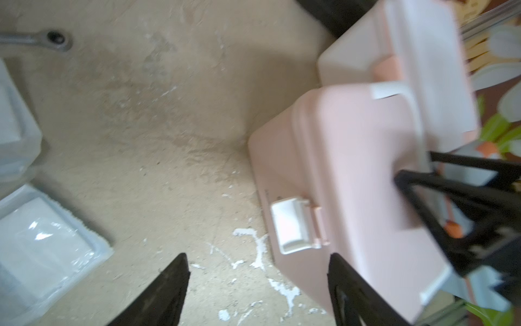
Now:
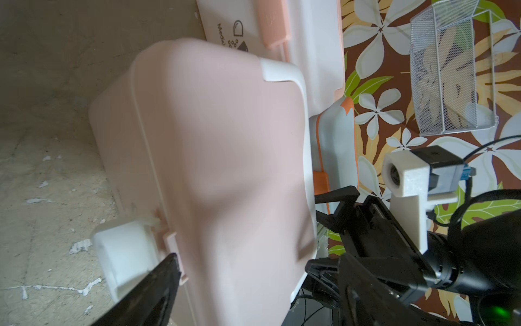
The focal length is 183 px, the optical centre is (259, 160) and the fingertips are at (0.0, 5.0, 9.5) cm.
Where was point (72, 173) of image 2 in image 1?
[242, 182]
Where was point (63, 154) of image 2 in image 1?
[240, 171]
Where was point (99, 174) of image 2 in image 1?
[253, 186]
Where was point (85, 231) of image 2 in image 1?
[241, 222]
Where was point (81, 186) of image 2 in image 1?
[244, 192]
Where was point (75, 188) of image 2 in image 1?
[241, 193]
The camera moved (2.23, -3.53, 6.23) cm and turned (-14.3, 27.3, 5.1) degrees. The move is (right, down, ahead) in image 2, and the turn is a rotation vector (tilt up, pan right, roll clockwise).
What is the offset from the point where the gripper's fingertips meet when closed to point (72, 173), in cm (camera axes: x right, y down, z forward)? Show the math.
In image 1: (242, 182)
Lens distortion: small
With the camera's turn undone = (242, 182) rotated by (14.3, -27.3, -5.1) degrees = (142, 141)
Shift in x = 142 − 72 = 70 px
Pixels from centre = 142 − 259 = -117 px
Depth = (focal length × move right − pixels from centre × move ahead) / shift = (183 × 2.23 − (-117) × 6.23) / 70 = (408.09 − (-728.91)) / 70 = 1137 / 70 = 16.2 cm
Right of the camera ≈ -16.6 cm
Down from the camera ≈ 1.0 cm
Offset = (right, down, depth) − fingertips = (-16.6, 1.0, 16.2) − (0.0, 5.0, 9.5) = (-16.6, -4.0, 6.7) cm
Would closing now pinch that exact spot? no
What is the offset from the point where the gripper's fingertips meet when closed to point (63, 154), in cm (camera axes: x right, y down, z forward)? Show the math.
In image 1: (240, 171)
Lens distortion: small
With the camera's turn undone = (240, 171) rotated by (14.3, -27.3, -5.1) degrees = (137, 128)
Shift in x = 137 − 63 = 74 px
Pixels from centre = 137 − 259 = -122 px
Depth = (focal length × move right − pixels from centre × move ahead) / shift = (183 × 2.23 − (-122) × 6.23) / 74 = (408.09 − (-760.06)) / 74 = 1168.15 / 74 = 15.8 cm
Right of the camera = (x − centre x) × depth / focal length = (63 − 259) × 15.8 / 183 = -16.9 cm
Down from the camera = (y − centre y) × depth / focal length = (154 − 160) × 15.8 / 183 = -0.5 cm
Offset = (right, down, depth) − fingertips = (-16.9, -0.5, 15.8) − (0.0, 5.0, 9.5) = (-16.9, -5.5, 6.3) cm
Would closing now pinch that exact spot? no
